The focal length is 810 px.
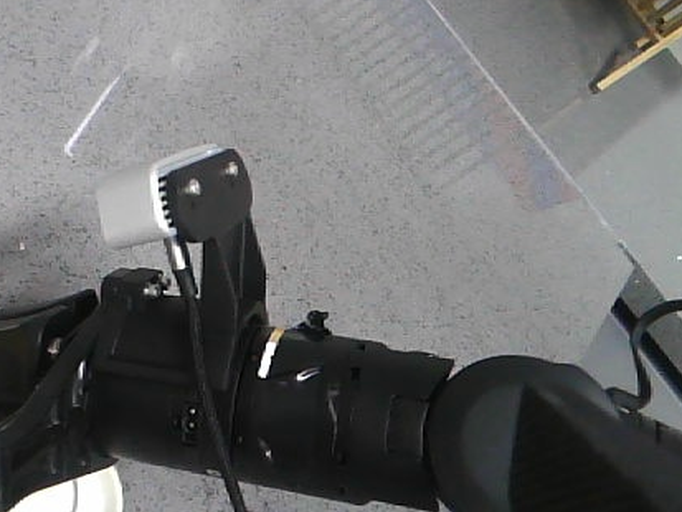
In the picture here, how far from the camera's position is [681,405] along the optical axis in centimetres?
95.9

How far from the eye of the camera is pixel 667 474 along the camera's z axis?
9.4 centimetres

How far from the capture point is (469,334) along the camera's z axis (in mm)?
660

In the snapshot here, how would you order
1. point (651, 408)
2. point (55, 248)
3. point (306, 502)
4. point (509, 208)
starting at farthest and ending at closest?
point (651, 408)
point (509, 208)
point (306, 502)
point (55, 248)

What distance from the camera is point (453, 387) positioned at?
27.4 centimetres

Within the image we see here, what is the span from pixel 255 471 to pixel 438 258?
0.42 m

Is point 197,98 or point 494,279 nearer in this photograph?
point 197,98

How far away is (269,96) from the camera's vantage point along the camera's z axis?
639mm

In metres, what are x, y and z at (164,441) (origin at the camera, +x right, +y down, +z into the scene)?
(-0.061, 0.065, 0.281)

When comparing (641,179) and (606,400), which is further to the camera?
(641,179)

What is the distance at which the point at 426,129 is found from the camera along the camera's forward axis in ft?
2.52

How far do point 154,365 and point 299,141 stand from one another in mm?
380

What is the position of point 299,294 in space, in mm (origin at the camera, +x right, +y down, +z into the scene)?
(-28, 27, 554)

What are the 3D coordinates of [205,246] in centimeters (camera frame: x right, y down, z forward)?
(-4.5, -0.3, 26.9)

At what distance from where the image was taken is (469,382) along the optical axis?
10.68 inches

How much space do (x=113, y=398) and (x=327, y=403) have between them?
0.246 ft

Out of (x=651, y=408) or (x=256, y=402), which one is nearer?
(x=256, y=402)

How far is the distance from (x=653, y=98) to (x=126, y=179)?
1076 millimetres

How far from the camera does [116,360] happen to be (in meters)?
0.28

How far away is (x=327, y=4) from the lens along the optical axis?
76.6 centimetres

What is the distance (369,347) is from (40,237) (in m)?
0.23

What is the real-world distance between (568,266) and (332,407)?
579mm

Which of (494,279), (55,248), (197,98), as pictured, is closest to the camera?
(55,248)
